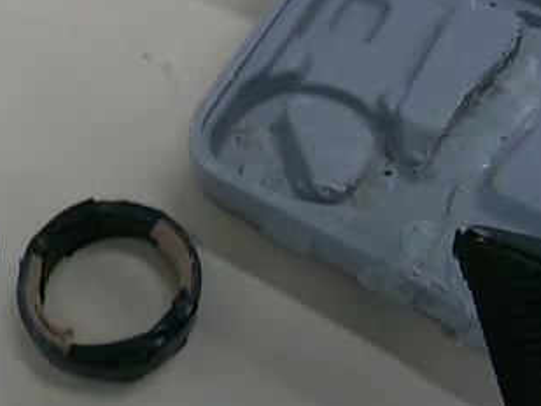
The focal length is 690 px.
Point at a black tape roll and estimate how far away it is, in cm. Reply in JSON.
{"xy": [126, 359], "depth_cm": 14.6}
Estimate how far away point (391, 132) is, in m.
0.178
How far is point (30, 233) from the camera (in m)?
0.173
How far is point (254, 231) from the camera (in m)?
0.170
